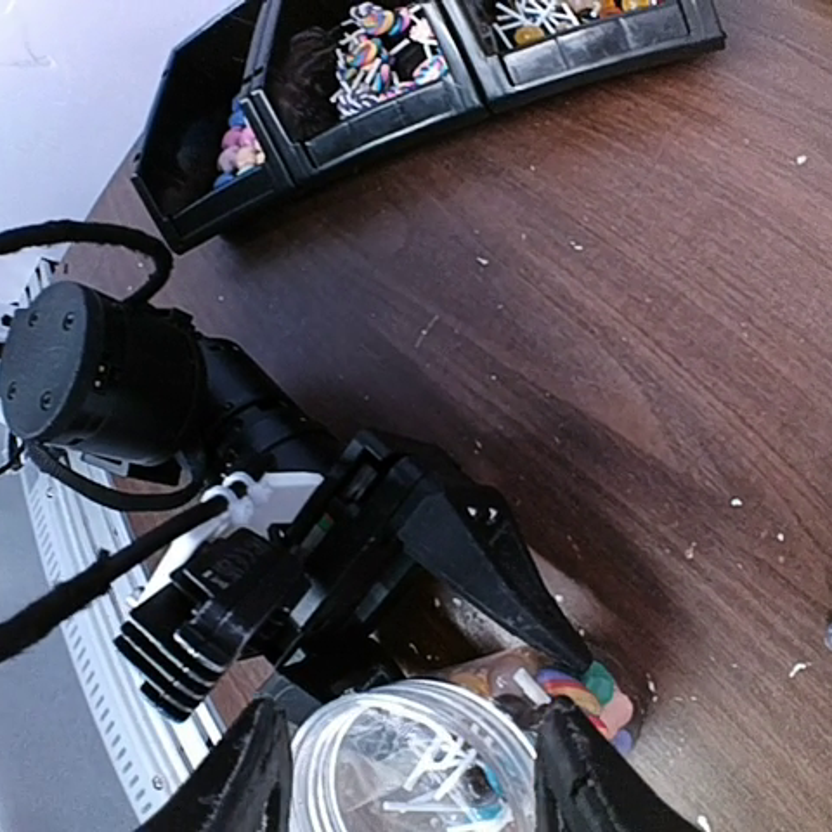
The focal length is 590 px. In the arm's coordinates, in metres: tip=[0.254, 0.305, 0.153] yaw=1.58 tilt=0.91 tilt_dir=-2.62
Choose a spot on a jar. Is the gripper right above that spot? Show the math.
Jar: pixel (413, 754)
Where the gripper would land: (473, 706)
Gap right in the image ≈ -0.016 m
Gap up in the image ≈ -0.013 m
Image right, in the arm's axes = (cos(yaw), sin(yaw)) = (cos(1.58), sin(1.58)) = (-0.009, 1.000)
Image up, in the arm's axes = (-sin(yaw), cos(yaw)) = (-1.000, -0.009)
Move = gap right * image right + gap up * image up = -0.016 * (-0.009, 1.000) + (-0.013) * (-1.000, -0.009) = (0.013, -0.016) m
Goal = tip + move = (0.254, 0.305) + (0.013, -0.016) = (0.267, 0.289) m
Length of the move = sqrt(0.013^2 + (-0.016)^2) = 0.021 m
Lined up (within 0.02 m)? 0.021 >= 0.02, so no
